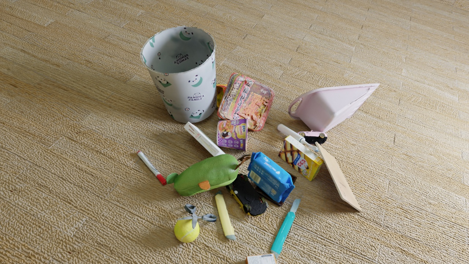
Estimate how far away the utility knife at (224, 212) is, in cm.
94.6
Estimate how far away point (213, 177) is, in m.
0.910
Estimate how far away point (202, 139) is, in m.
1.060
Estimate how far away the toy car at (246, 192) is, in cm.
98.2
